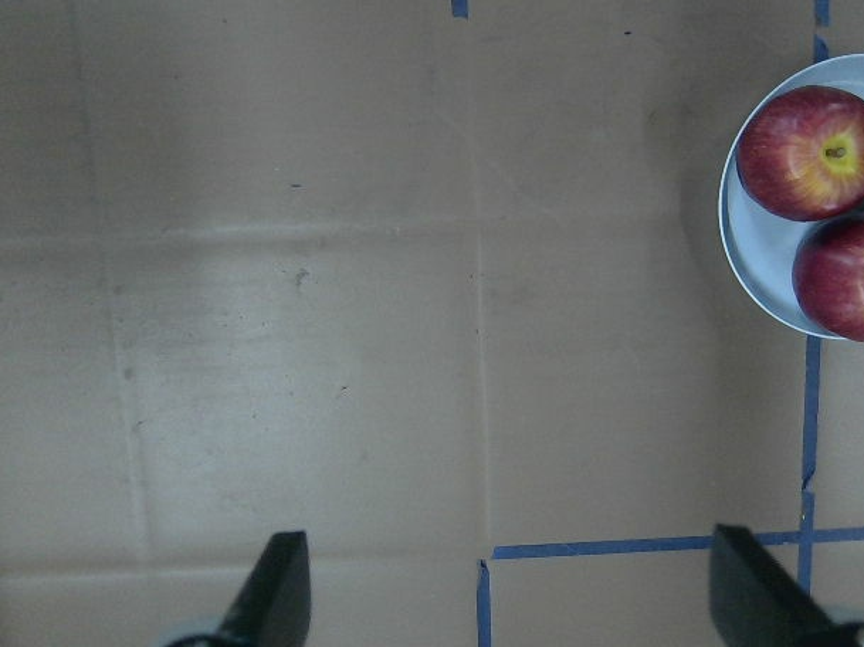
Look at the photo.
Query: How far forward must the end effector still travel before its fingertips draw even with the apple near (815, 146) (m)? Tell me briefly.
Result: Roughly 0.223 m ahead of the tips.
Query: In which lateral direction, left or right, does the apple near (815, 146) sit relative to the gripper? Tell me briefly.
Result: Right, judging by the image.
Query: Up or down, in the image from the gripper's camera, to point the fingers at the apple near (815, 146)? Answer in a sentence.
Result: Camera frame says up.
